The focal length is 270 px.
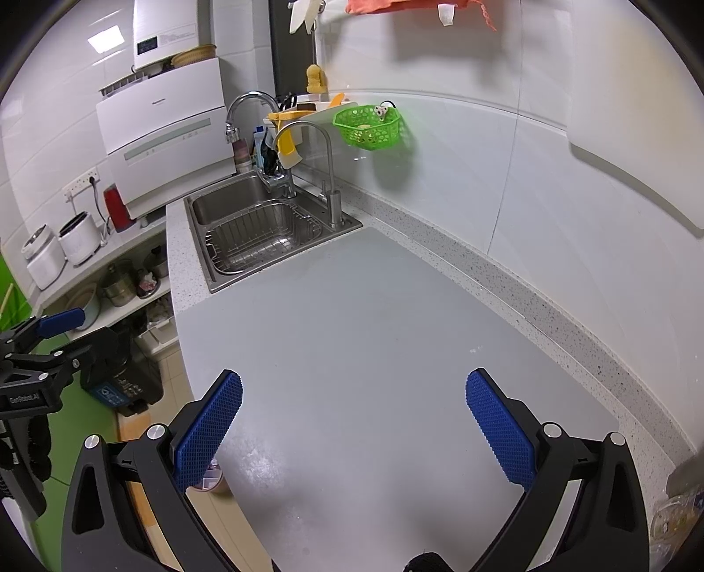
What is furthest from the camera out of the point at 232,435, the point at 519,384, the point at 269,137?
the point at 269,137

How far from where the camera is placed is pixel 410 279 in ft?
1.688

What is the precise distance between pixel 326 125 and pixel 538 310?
72.3cm

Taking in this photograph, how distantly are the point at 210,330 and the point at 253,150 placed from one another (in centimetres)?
110.8

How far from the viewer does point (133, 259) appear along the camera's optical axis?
3.807 ft

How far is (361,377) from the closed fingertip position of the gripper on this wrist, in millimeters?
255

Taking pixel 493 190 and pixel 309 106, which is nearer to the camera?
pixel 493 190

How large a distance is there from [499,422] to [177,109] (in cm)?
124.9

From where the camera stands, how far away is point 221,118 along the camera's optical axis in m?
0.824

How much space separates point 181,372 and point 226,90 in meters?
1.522

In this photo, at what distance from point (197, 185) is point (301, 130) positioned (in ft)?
1.894

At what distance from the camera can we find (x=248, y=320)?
0.454 m

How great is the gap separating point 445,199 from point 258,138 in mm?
948

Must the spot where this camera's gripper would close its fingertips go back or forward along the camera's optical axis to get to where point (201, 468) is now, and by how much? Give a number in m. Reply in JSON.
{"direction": "back", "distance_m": 0.063}

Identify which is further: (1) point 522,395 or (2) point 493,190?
(2) point 493,190

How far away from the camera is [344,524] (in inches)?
9.04

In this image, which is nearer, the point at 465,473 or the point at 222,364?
the point at 465,473

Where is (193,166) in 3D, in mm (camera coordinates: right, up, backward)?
(-681, 565, -896)

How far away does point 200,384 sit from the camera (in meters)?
0.362

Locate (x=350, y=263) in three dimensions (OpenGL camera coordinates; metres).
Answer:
(-0.008, 0.074, -0.556)

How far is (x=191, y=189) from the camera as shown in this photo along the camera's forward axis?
970mm

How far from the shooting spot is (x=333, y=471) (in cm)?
28.0

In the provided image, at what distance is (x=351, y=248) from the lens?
594mm

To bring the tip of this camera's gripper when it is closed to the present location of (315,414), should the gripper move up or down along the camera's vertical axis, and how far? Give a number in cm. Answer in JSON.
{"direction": "down", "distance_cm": 11.6}

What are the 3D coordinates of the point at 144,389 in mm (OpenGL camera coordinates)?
(-1112, -475, -1049)

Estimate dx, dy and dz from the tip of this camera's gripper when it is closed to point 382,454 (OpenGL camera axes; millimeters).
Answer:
(32, -154, -164)

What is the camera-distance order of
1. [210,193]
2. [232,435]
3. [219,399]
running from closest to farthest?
[219,399]
[232,435]
[210,193]
